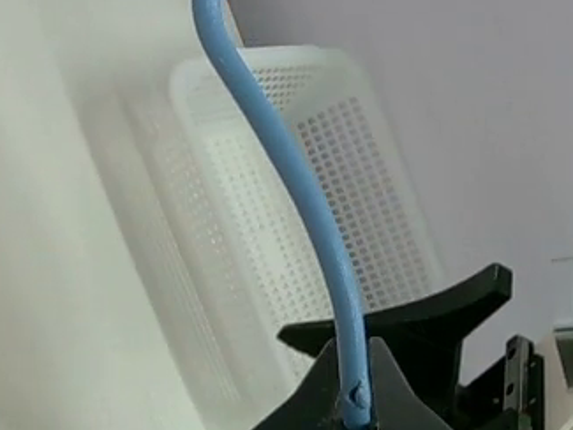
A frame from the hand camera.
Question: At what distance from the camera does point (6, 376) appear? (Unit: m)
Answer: The depth is 0.52 metres.

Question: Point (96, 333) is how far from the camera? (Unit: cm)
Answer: Roughly 58 centimetres.

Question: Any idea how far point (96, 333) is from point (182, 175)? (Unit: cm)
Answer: Roughly 15 centimetres.

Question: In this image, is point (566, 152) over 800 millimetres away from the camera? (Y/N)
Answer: N

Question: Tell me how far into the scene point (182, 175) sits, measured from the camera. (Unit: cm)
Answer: 60 centimetres from the camera.

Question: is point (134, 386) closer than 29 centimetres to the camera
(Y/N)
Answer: N

